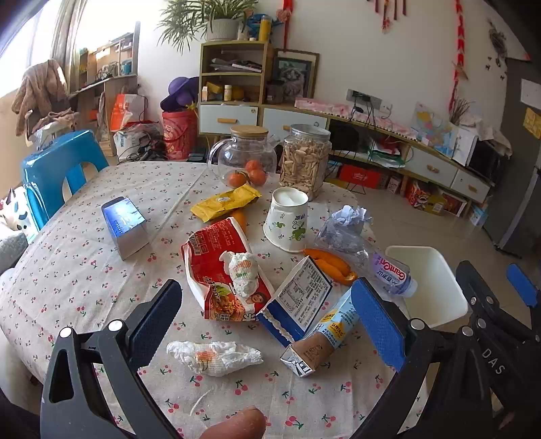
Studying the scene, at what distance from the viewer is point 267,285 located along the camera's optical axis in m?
0.237

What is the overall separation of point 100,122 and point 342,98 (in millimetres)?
1927

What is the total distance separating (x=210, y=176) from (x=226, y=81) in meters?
1.126

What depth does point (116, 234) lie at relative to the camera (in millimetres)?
247

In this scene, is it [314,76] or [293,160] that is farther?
[314,76]

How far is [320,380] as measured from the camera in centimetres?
17.2

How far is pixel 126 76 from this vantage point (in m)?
1.126

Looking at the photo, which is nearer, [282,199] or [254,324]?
[254,324]

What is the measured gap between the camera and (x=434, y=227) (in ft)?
3.278

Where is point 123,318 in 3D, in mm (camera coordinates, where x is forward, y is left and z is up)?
(194, 178, -117)

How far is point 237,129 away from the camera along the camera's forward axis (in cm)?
41.2

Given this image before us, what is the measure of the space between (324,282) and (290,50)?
56.57 inches

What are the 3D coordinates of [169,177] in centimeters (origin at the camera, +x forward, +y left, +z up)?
(46.8, 24.0, 11.4)

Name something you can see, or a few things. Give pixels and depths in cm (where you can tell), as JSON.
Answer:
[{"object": "milk carton", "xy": [321, 341], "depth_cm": 16.1}, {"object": "yellow packet", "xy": [225, 201], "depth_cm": 38.3}, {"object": "blue stool", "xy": [57, 165]}, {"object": "blue tissue box", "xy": [125, 226], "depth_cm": 26.3}, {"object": "red noodle bag", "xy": [223, 274], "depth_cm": 23.7}, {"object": "paper ball", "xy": [348, 214], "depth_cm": 29.7}]

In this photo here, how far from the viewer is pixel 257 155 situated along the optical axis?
1.407 feet

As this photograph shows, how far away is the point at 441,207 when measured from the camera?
43.01 inches

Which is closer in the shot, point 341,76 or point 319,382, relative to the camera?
point 319,382

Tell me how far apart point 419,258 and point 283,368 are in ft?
1.590
